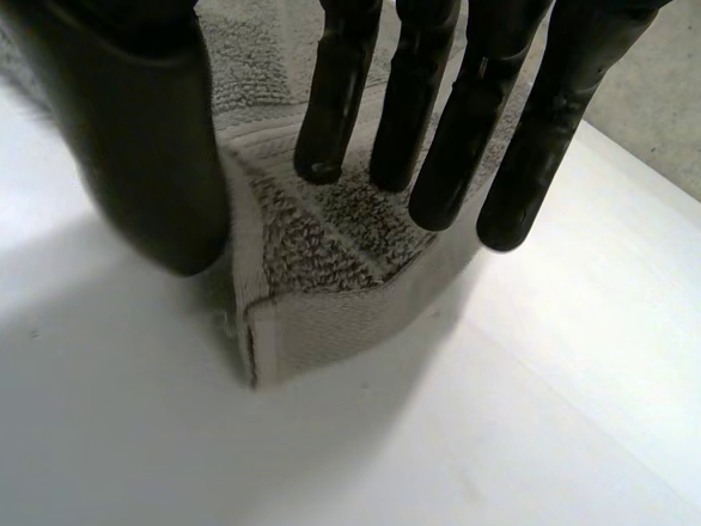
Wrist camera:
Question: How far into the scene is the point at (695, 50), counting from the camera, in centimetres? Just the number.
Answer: 51.4

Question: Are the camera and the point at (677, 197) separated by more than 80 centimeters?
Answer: No

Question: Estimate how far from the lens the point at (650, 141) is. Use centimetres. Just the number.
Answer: 56.9

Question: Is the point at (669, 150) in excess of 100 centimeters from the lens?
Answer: No

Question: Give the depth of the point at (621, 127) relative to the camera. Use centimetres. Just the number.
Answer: 57.8

